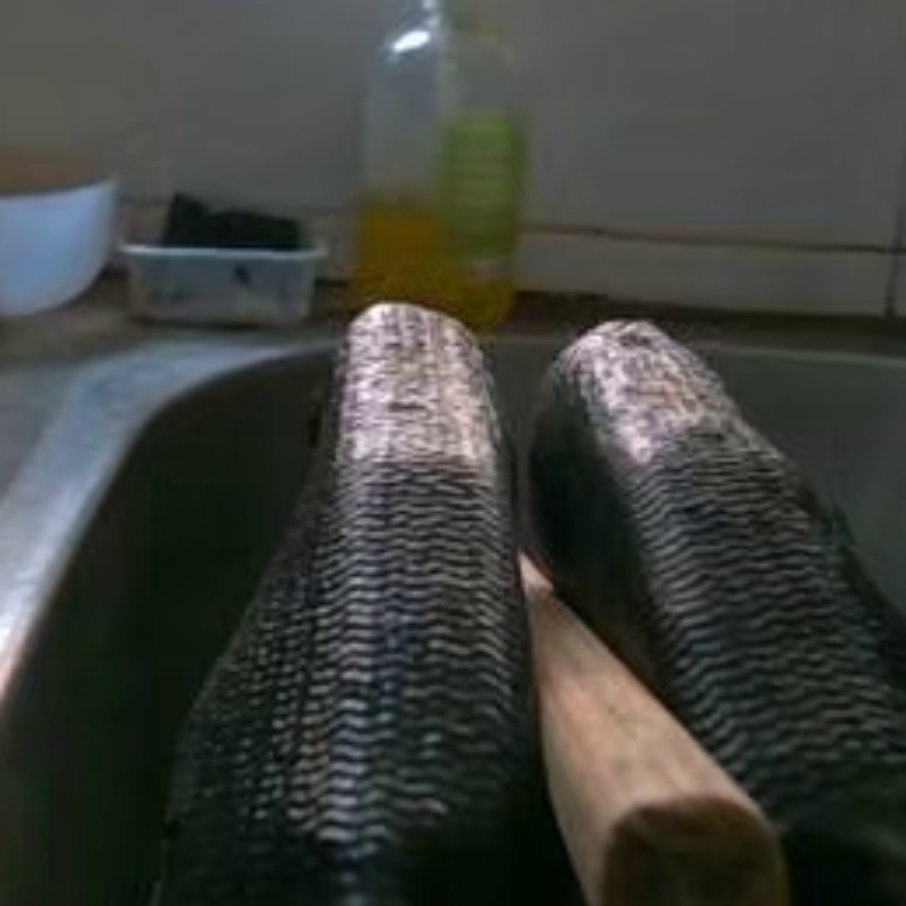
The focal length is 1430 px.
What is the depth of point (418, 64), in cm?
58.0
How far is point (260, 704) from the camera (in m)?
0.062
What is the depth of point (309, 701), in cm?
6.1
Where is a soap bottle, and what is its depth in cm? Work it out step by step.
Location: (442, 127)
Opposite edges: (370, 91), (517, 102)
Apparent span = √((517 − 370)² + (102 − 91)²) = 147 px
Physical span ≈ 6.1 cm
Distance = focal length × physical span / apparent span = 1430 × 6.1 / 147 = 59.3 cm
